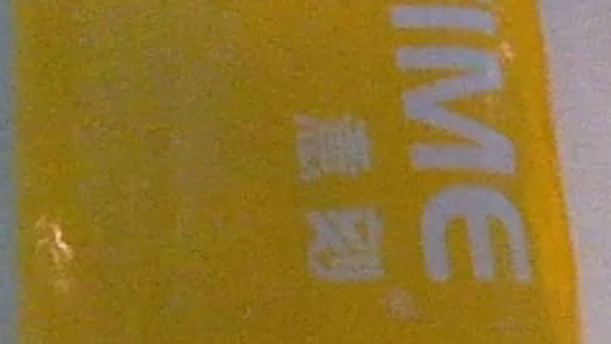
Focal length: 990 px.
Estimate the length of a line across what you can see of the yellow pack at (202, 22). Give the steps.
Physical span ≈ 7.3 cm
Edges: (19, 25), (535, 18)
Span in pixels = sqrt((535 - 19)^2 + (25 - 18)^2) = 516 px
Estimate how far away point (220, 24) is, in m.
0.128
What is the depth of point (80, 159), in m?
0.127
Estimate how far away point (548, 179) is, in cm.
13.8
